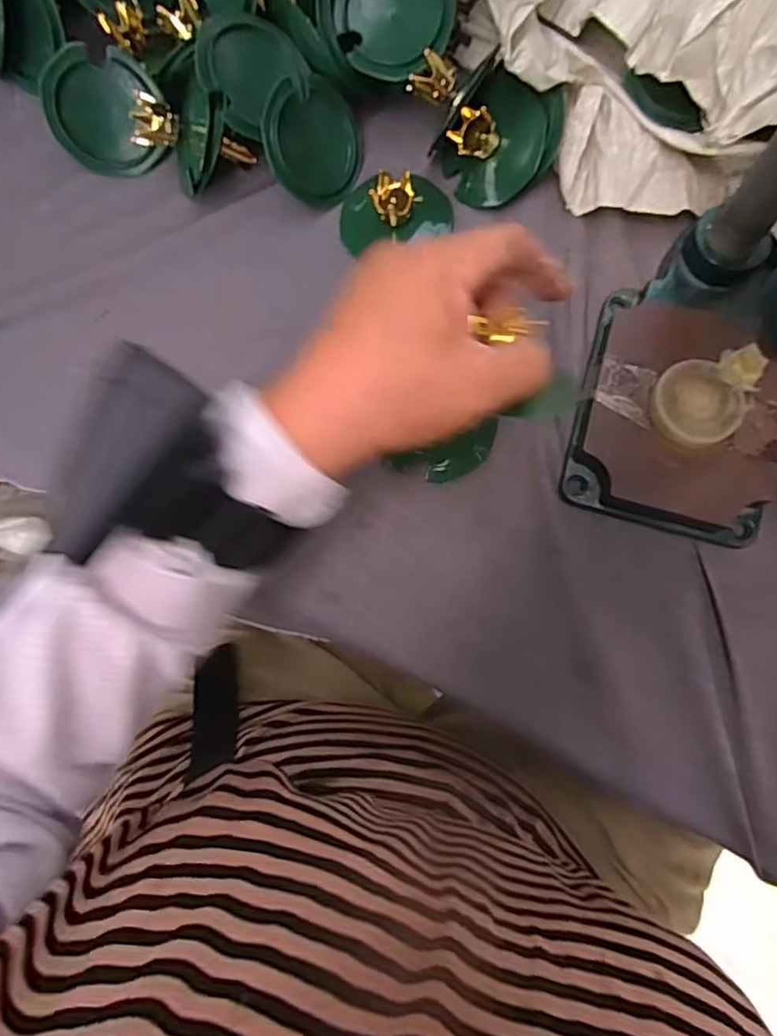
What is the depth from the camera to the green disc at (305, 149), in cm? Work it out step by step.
Edges: (311, 73), (311, 207)
Real size across the line of sight: about 9.0 cm
Apparent size = 207 - 73 = 134 px
Focal length: about 610 px
Distance = focal length * real size / apparent size = 610 * 9.0 / 134 = 41.0 cm
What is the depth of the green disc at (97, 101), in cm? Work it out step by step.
Edges: (109, 47), (108, 176)
Real size across the line of sight: about 8.9 cm
Apparent size = sqrt((109 - 108)^2 + (176 - 47)^2) = 129 px
Distance = focal length * real size / apparent size = 610 * 8.9 / 129 = 42.1 cm
